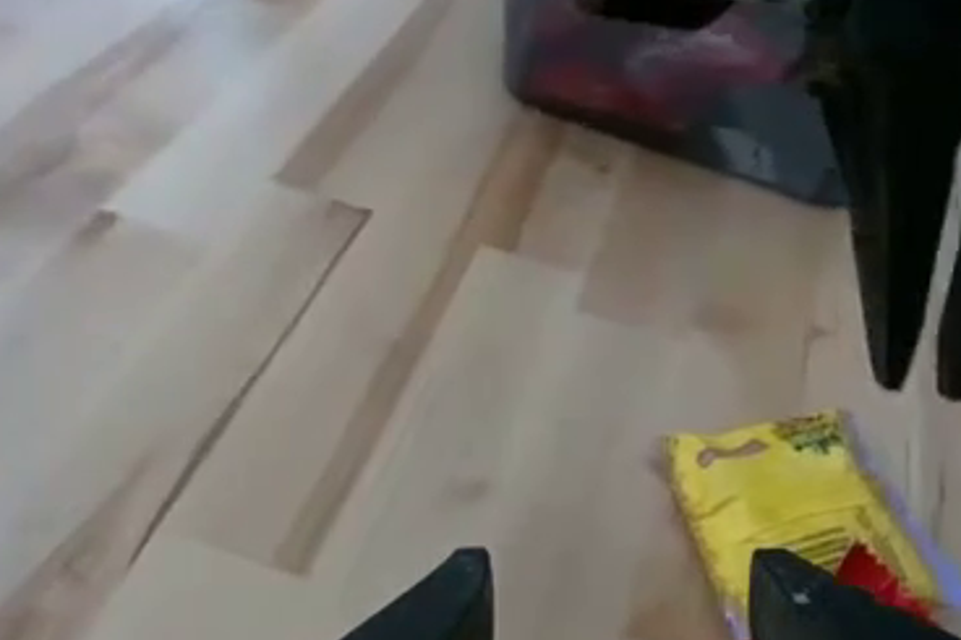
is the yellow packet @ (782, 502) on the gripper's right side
Yes.
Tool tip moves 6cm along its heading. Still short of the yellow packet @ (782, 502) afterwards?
Yes.
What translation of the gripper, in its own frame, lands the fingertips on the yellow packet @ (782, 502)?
6.0cm to the right; 5.0cm down; 13.6cm forward.
